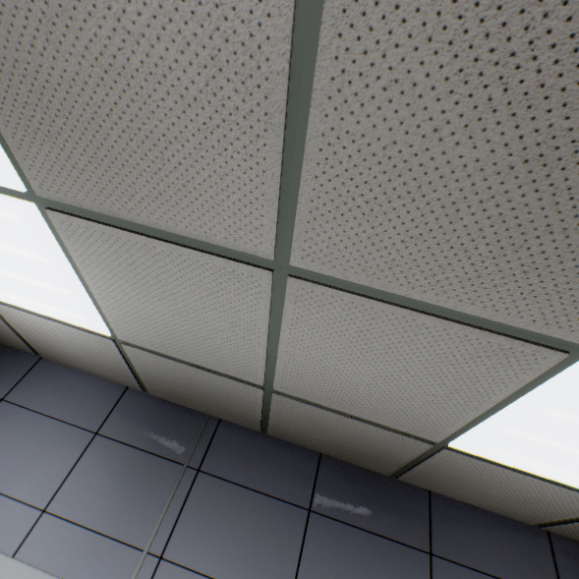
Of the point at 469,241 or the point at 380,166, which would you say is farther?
the point at 469,241

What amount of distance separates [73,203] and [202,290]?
22.4 inches

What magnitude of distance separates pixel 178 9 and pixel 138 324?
1462 mm

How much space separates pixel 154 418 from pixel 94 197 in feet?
6.26

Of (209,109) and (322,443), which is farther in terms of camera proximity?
(322,443)

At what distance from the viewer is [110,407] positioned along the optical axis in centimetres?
246

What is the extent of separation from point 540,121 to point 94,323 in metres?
2.15

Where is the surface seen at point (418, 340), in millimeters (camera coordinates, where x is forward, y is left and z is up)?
(1167, -478, -189)

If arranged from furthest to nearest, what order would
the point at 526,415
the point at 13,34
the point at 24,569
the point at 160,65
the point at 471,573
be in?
the point at 471,573
the point at 24,569
the point at 526,415
the point at 13,34
the point at 160,65

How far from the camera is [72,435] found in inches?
90.9

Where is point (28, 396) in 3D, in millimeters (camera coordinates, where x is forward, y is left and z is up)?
(2457, 2030, -831)

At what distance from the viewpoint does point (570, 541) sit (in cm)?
217

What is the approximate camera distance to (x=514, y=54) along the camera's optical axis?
0.55m

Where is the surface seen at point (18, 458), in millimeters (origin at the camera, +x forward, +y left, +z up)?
(2185, 1869, -1164)

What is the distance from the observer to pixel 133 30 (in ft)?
2.28

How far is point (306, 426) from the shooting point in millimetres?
2090

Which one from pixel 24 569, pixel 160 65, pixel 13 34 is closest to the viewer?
pixel 160 65

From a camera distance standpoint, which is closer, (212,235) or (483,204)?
(483,204)

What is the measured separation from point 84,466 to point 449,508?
2570 millimetres

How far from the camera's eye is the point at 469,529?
2163 mm

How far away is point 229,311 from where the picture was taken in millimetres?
1382

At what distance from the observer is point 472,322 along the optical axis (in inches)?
41.3

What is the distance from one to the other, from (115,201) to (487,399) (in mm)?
1632
